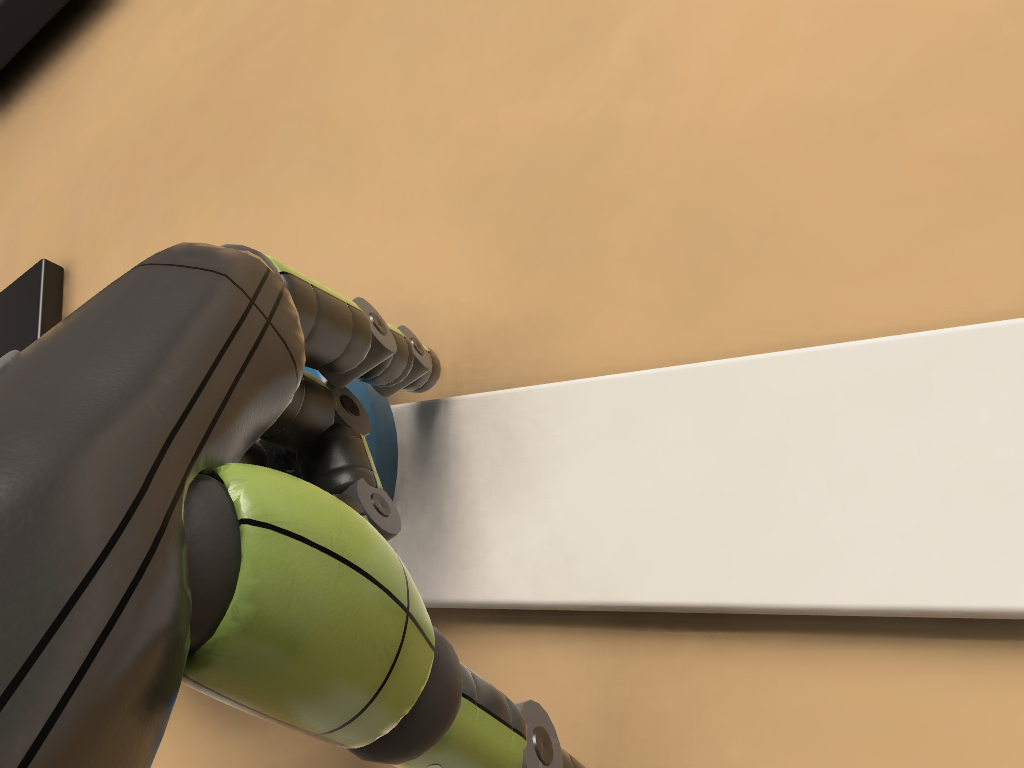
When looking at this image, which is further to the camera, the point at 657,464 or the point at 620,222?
the point at 620,222

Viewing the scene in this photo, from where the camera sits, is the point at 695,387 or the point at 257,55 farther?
the point at 257,55

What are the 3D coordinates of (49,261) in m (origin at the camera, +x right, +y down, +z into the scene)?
(-0.230, -0.061, 0.385)

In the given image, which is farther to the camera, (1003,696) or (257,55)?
(257,55)

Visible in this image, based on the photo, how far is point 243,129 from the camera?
35.4 centimetres

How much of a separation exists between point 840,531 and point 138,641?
0.137 meters

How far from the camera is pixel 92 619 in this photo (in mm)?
73

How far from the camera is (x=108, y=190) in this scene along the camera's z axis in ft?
1.312

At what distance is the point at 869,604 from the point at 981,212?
0.308 feet

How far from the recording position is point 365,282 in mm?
275

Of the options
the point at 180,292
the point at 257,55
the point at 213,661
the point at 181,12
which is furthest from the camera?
the point at 181,12

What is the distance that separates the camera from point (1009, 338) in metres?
0.159

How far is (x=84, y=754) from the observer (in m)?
0.069

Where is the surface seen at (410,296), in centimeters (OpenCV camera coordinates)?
(-3.4, -2.9, 26.2)

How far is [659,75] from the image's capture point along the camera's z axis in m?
0.241

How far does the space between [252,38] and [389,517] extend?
30.7 cm

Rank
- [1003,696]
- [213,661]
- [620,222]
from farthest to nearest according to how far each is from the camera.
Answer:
[620,222], [1003,696], [213,661]

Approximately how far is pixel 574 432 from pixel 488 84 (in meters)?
0.145

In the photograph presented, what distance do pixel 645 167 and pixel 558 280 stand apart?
0.042 m

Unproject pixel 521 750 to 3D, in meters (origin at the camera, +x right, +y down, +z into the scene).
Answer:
(0.002, 0.065, 0.138)

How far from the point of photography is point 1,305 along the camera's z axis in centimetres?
38.7

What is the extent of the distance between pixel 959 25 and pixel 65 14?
1.803ft

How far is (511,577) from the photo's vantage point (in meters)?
0.197
